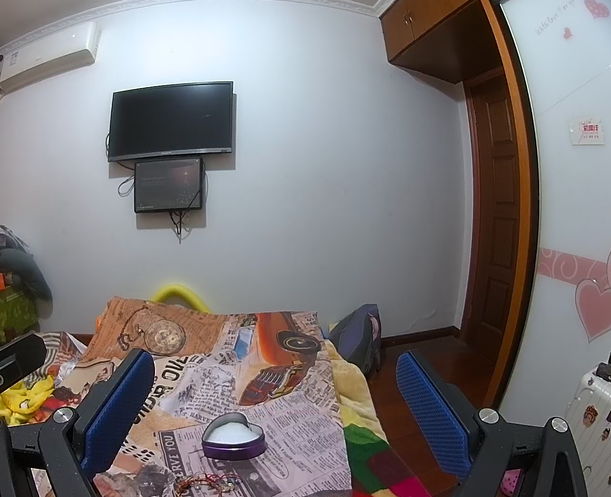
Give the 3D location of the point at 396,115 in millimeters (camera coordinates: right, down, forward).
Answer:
(631, -899, 1789)

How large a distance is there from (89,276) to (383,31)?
2604 millimetres

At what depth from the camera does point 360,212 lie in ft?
5.89

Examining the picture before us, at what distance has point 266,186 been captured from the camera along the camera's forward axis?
163.4 centimetres

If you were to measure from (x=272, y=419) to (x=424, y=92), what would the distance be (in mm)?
2219

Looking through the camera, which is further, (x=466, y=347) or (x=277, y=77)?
(x=466, y=347)

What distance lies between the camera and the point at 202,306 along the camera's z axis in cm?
160.3

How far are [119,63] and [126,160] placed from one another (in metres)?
0.72

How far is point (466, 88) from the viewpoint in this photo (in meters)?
1.78

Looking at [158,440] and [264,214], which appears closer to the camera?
[158,440]

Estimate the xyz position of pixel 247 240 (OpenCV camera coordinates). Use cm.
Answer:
(-33.0, -4.6, 164.3)

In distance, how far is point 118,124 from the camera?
4.266 ft

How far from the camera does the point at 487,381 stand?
1441 millimetres

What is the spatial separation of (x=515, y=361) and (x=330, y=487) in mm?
1080

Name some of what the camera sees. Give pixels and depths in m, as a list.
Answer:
- heart tin (234, 438): 0.389 m

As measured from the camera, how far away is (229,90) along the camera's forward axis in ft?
4.75

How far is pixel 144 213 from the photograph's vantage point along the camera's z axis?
58.19 inches

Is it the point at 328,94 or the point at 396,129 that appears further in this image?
the point at 396,129
